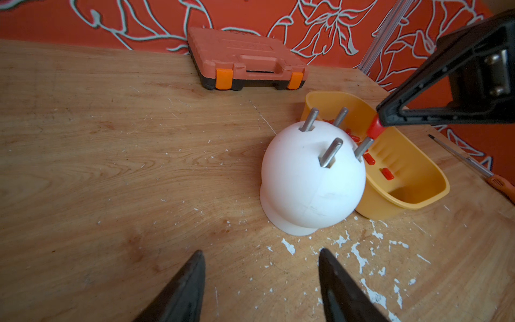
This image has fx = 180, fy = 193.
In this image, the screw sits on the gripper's right.
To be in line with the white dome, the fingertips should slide 0.044 meters right.
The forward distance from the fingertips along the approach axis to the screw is 0.092 meters.
